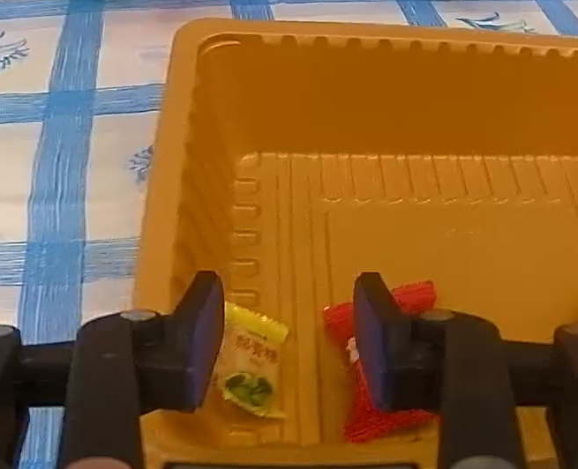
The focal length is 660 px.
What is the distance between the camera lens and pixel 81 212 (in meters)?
0.311

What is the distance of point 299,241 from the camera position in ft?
1.010

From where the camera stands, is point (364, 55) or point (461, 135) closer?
point (364, 55)

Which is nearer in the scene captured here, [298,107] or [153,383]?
[153,383]

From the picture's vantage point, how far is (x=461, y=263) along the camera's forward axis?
305mm

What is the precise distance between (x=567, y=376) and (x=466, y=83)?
0.255 m

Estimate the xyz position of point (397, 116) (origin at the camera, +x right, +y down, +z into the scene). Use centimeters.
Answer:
(5.5, -5.9, 32.8)

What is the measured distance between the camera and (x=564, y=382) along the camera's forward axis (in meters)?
0.089

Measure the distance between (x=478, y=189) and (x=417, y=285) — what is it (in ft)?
0.266

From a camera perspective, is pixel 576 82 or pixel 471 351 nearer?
pixel 471 351

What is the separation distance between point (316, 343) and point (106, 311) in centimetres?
9.1

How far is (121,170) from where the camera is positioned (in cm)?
33.0

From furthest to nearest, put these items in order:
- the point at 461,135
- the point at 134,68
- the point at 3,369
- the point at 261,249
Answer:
1. the point at 134,68
2. the point at 461,135
3. the point at 261,249
4. the point at 3,369

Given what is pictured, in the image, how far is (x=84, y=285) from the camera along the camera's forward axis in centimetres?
28.7

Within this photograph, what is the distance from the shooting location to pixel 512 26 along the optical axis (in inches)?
17.42

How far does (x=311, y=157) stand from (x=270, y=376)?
13.0 cm

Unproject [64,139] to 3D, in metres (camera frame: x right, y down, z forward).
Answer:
(-0.122, -0.049, 0.341)

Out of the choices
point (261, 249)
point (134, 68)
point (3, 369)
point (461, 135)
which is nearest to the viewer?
point (3, 369)

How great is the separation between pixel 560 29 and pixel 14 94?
1.254ft

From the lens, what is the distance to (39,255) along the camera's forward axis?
0.963ft

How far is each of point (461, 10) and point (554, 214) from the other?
0.199 meters

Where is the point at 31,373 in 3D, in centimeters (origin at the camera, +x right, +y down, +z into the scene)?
(-3.8, 2.2, 9.3)

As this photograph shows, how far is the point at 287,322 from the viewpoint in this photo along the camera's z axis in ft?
0.922
